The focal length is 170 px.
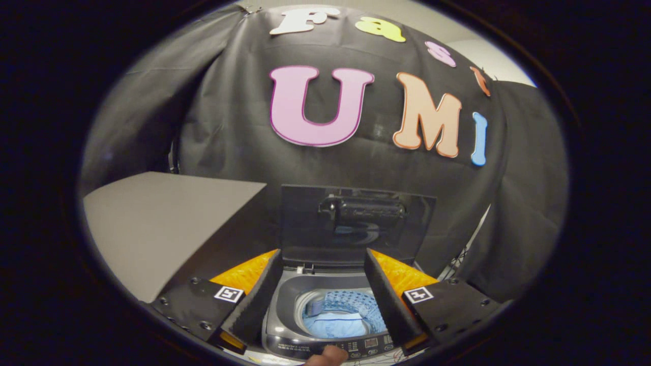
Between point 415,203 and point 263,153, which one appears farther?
point 263,153

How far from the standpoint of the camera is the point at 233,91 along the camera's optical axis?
1.248ft

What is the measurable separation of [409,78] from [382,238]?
1.920 ft

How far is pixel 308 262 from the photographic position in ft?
1.170

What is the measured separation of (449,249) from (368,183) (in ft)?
2.255

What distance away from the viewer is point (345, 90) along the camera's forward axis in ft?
1.337

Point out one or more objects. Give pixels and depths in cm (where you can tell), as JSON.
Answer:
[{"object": "dark control panel", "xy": [366, 345]}, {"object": "round drum", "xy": [310, 305]}, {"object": "small top-loading washing machine", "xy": [325, 325]}, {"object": "washing machine lid", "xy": [356, 223], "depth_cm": 33.2}]

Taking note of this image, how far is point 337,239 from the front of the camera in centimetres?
34.5

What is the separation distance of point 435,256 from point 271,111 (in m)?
1.025

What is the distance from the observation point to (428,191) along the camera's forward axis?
54.4 cm

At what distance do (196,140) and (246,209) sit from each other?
16.98 inches

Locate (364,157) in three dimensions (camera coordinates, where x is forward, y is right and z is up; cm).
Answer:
(48.8, 10.4, 11.0)

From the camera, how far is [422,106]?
0.429 metres

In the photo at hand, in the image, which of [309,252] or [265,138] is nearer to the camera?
[309,252]

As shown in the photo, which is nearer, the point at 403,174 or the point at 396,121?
the point at 396,121

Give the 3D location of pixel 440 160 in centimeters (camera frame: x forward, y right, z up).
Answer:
(50.5, 40.4, 12.3)

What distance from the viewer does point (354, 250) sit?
357 mm

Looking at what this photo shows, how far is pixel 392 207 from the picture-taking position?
328 millimetres
